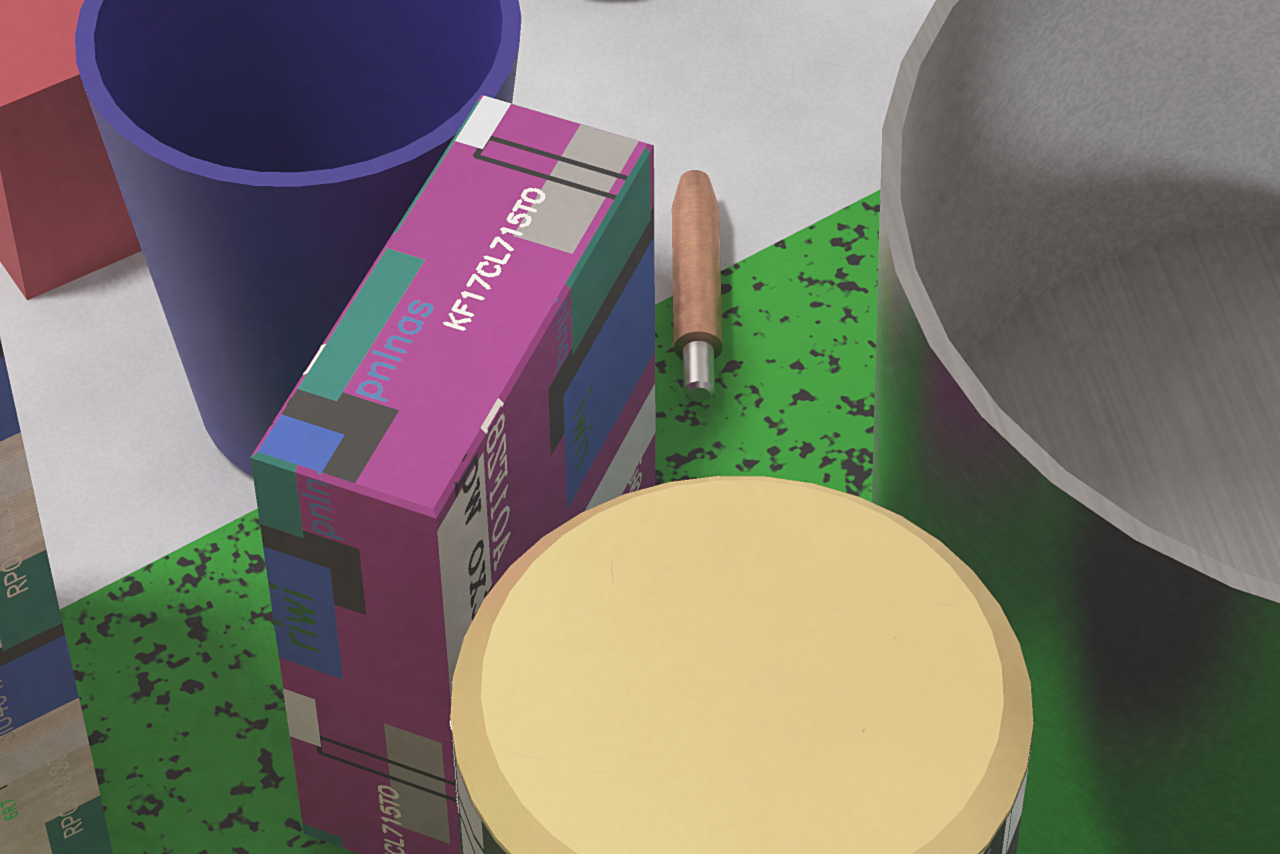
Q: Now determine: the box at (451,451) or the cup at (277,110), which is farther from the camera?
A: the cup
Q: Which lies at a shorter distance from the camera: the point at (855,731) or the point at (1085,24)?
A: the point at (855,731)
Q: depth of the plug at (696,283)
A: 624 mm
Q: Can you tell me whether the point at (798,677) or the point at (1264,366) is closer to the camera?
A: the point at (798,677)
